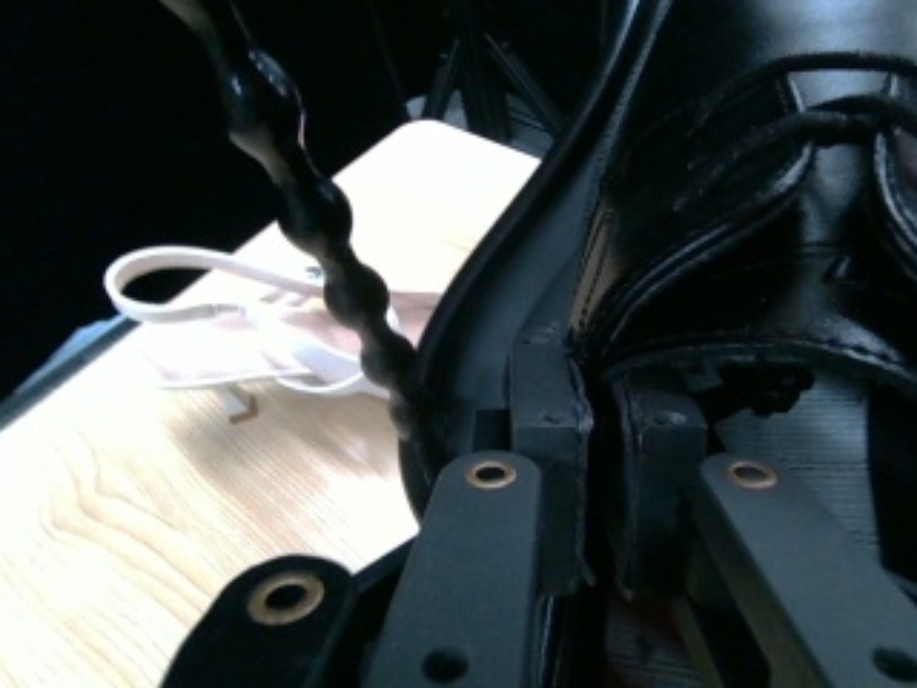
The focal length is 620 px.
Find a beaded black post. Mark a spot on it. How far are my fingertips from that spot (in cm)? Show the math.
Where the fingertips would meet: pixel (580, 391), depth ~ 11.2 cm
Beaded black post: pixel (262, 96), depth ~ 11.2 cm
Ahead = object depth - fingertip depth = 11.2 - 11.2 = 0.0 cm
Right of the fingertips ~ -5.8 cm
Down from the fingertips ~ -5.3 cm
Straight-line distance = sqrt(ahead**2 + right**2 + down**2) = sqrt(0.0**2 + (-5.8)**2 + (-5.3)**2) = 7.9 cm
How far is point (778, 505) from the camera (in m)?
0.068
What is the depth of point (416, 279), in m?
0.412
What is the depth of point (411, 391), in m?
0.187
